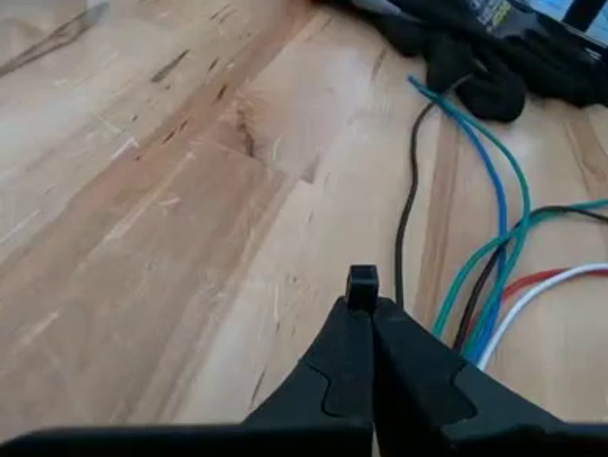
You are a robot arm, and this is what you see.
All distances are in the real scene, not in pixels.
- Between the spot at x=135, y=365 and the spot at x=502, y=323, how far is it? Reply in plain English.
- The spot at x=502, y=323 and the spot at x=135, y=365 sit about 0.115 meters from each other.
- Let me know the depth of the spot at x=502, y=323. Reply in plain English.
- Measured from the camera, the spot at x=502, y=323 is 0.164 meters away.
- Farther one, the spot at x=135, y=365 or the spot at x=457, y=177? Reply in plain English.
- Between the spot at x=135, y=365 and the spot at x=457, y=177, the more distant from the lens is the spot at x=457, y=177.
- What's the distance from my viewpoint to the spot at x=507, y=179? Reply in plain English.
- The z-distance from the camera to the spot at x=507, y=179 is 0.240 meters.
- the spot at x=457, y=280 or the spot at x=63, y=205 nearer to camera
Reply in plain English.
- In this photo, of the spot at x=457, y=280 and the spot at x=63, y=205, the one closer to the camera is the spot at x=63, y=205.
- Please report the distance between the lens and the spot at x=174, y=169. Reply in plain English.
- Seen from the camera, the spot at x=174, y=169 lies at a depth of 0.166 meters.
